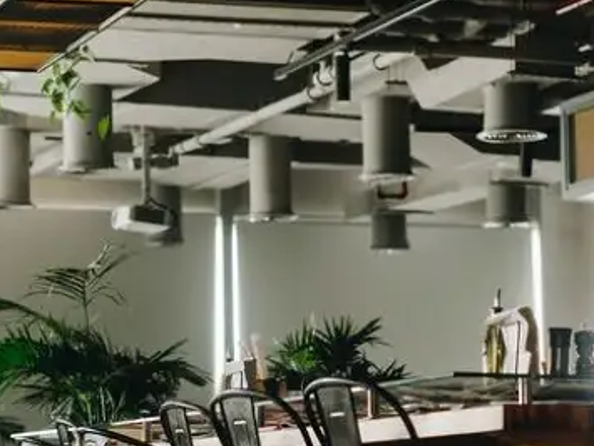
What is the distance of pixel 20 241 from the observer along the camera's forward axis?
16826 millimetres

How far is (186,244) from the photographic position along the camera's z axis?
1730 centimetres

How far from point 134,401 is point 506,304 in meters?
9.03

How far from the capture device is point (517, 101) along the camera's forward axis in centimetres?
1078

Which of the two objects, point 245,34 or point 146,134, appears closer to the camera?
point 245,34

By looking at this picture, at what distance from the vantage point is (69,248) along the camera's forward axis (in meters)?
16.9

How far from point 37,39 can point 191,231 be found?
1110 cm

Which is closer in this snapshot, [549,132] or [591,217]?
[549,132]

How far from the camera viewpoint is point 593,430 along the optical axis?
12.2ft

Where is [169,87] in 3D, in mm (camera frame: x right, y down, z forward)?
(-762, -811, 12137)

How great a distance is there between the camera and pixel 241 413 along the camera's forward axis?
4.29 m

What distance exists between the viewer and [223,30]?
9570 millimetres

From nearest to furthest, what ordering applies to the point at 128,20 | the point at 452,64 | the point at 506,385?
the point at 506,385, the point at 128,20, the point at 452,64

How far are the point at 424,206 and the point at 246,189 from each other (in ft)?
6.30

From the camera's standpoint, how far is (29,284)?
55.2 feet

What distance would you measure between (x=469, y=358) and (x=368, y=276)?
3.91 feet

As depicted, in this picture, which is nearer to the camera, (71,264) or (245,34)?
(245,34)

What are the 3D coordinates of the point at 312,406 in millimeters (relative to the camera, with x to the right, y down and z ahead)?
(30, 366, 4021)

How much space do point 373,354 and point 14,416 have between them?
3233 millimetres

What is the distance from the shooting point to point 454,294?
17825 millimetres

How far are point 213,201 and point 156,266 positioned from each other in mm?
754

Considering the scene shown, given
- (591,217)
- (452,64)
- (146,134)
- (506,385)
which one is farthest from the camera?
(591,217)

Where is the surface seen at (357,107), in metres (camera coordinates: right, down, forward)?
(0.38, -0.73, 12.79)
